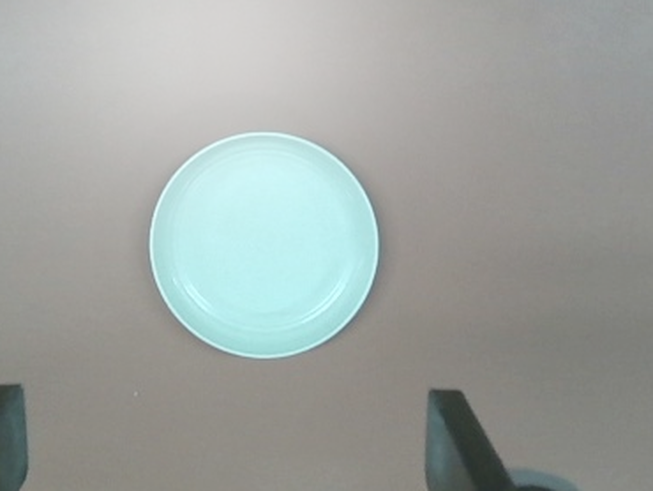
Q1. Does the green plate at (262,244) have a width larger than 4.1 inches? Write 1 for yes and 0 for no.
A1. 1

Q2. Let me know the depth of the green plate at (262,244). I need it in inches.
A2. 24.1

